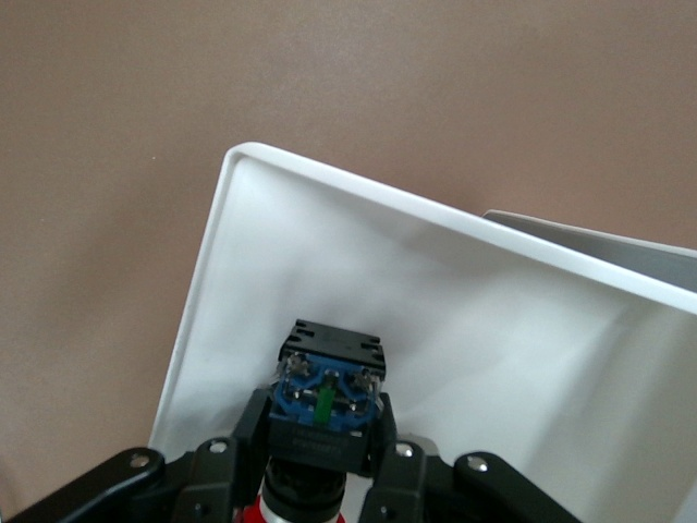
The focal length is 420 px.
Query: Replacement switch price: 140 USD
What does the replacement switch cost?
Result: 140 USD
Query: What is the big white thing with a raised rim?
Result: A white tray or bin
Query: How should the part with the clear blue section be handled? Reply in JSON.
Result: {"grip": "hold by the sides of the black housing", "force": "gentle", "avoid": "pressing on the clear section"}
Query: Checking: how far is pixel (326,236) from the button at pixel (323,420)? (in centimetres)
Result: 6.5 cm
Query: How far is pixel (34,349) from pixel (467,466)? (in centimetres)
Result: It comes to 32.9 cm.
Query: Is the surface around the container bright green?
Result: No, it's brown.
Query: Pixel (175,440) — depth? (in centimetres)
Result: That's 16.2 cm.
